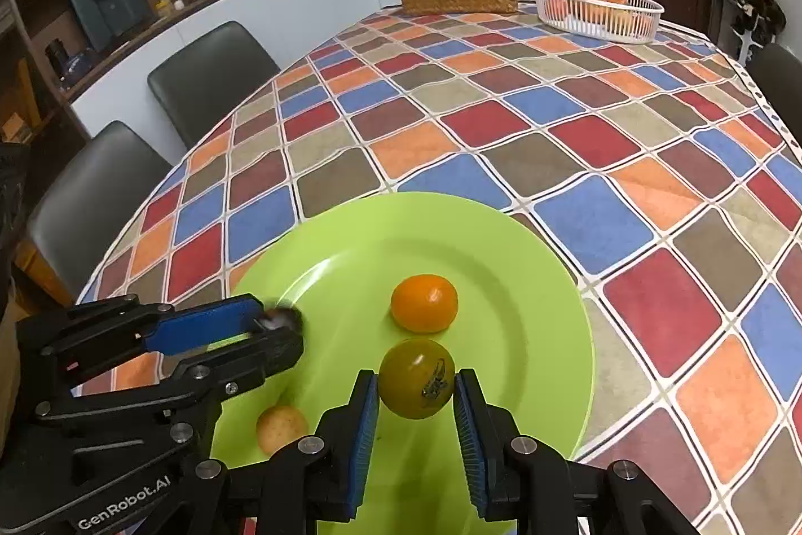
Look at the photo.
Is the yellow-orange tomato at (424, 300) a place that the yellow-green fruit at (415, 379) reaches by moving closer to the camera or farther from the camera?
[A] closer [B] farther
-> B
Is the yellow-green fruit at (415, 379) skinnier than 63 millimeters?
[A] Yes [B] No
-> A
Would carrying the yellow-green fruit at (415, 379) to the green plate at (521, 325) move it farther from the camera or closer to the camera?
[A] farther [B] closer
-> A
